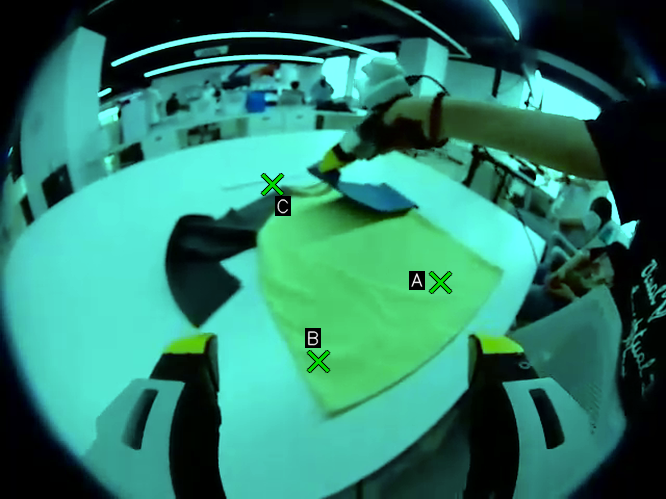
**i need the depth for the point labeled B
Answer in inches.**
7.8 in

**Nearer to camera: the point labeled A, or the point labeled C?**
the point labeled A

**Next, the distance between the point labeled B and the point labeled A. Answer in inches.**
8.2 in

